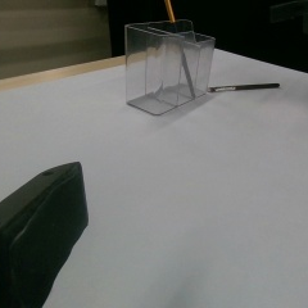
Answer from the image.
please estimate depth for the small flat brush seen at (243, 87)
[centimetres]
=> 46.4cm.
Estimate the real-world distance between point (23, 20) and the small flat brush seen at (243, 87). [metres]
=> 1.290m.
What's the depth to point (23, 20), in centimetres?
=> 138.0cm.
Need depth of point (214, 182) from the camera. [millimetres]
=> 257mm.
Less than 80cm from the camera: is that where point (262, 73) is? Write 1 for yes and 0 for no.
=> 1
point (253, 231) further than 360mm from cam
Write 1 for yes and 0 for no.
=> 0
